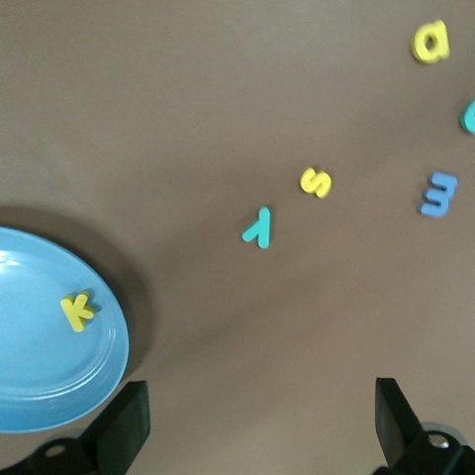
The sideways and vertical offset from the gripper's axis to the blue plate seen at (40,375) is 22 cm left and 8 cm down.
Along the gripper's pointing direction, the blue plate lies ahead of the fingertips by 18 cm.
